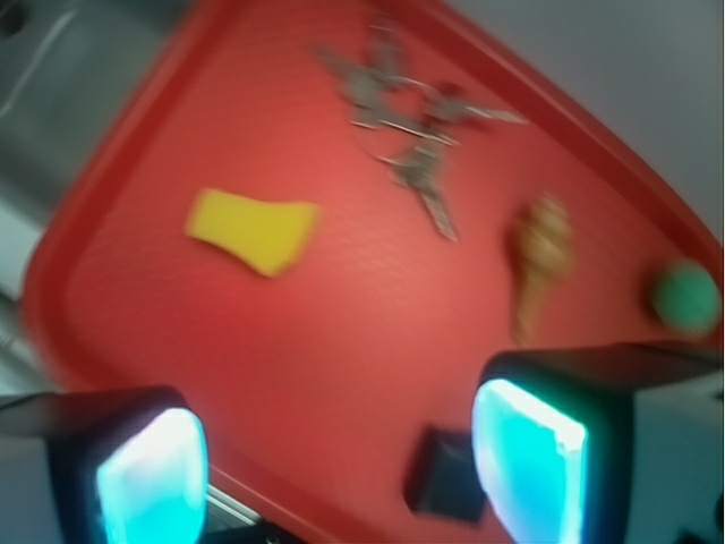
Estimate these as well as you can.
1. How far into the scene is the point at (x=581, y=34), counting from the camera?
224 millimetres
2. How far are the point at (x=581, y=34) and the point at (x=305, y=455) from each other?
315 millimetres
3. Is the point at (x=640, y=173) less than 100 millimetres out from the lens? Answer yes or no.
no
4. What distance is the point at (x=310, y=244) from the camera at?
212 millimetres
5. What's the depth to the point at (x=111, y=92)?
205 millimetres
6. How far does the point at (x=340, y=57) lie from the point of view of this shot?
211 millimetres
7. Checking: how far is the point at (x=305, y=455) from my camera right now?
215 millimetres
